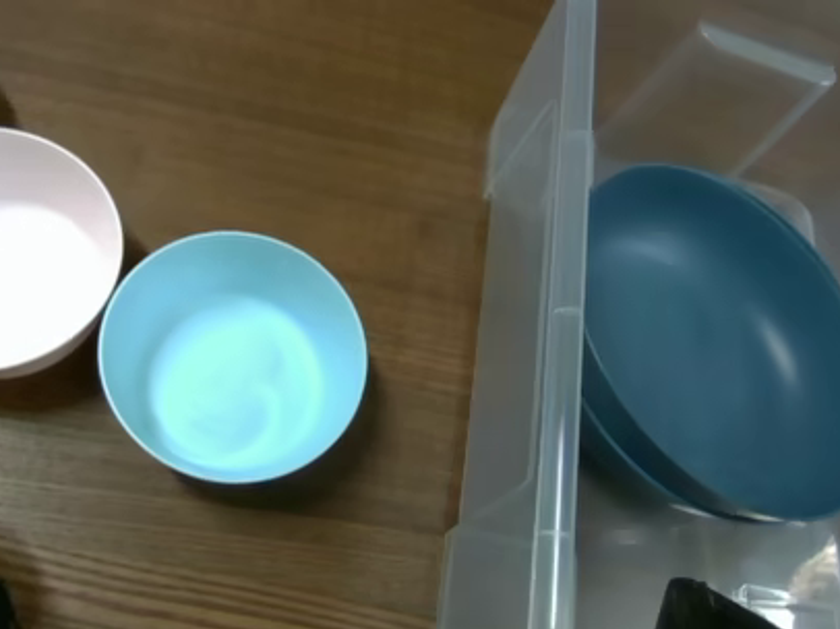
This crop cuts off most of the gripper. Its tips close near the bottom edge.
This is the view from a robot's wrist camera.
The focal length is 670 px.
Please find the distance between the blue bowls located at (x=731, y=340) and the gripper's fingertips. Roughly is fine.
39 cm.
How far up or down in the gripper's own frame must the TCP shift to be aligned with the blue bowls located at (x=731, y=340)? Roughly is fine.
9 cm down.
